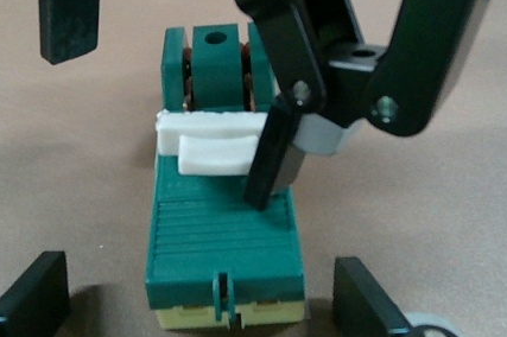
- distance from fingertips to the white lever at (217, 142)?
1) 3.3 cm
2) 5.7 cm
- 2)
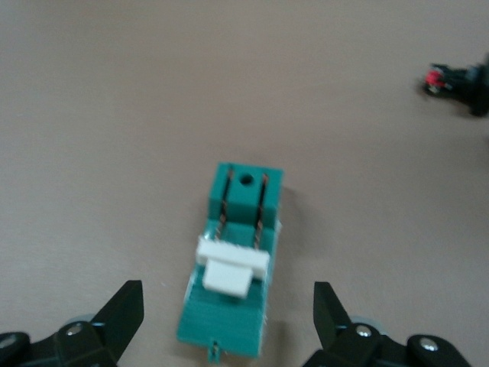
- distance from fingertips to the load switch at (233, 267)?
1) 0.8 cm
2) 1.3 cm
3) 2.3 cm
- 3)
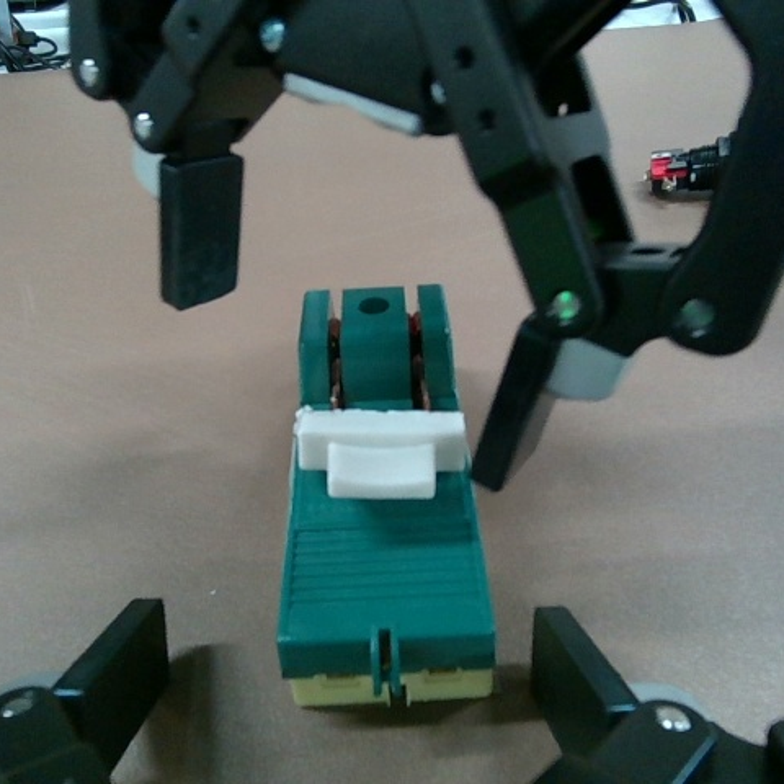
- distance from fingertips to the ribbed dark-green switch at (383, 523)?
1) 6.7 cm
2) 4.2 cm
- 2)
